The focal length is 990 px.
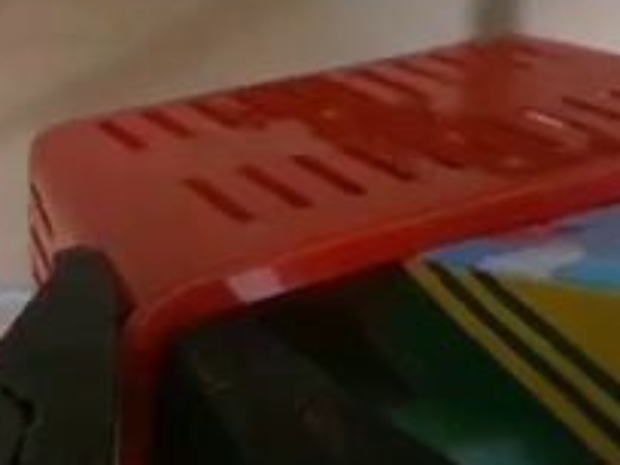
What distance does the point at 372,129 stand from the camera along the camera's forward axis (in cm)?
13.1

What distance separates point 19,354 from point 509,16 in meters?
0.356

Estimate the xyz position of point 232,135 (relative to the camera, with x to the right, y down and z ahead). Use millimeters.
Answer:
(-10, -13, 130)

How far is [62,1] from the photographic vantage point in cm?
28.1

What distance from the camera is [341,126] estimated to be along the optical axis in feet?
0.430

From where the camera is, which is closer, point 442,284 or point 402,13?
point 442,284

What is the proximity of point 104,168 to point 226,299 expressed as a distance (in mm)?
35

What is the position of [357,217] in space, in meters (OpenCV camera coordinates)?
(0.004, -0.002, 0.103)

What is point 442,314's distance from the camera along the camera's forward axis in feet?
0.319

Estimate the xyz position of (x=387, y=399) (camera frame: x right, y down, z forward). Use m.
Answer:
(0.006, 0.014, 0.090)

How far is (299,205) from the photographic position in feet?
0.351

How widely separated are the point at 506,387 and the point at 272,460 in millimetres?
30

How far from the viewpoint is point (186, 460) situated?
82 millimetres

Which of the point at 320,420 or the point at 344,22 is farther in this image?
the point at 344,22

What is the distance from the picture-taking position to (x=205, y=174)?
0.117 meters

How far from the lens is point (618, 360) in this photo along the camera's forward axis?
92mm

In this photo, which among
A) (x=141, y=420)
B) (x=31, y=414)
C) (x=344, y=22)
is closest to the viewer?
(x=31, y=414)

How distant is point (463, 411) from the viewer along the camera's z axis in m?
0.090

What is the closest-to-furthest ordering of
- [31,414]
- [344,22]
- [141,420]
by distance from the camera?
1. [31,414]
2. [141,420]
3. [344,22]

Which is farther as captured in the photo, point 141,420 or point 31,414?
point 141,420

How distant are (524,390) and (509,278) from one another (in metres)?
0.012

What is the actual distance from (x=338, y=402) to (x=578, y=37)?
0.390 metres
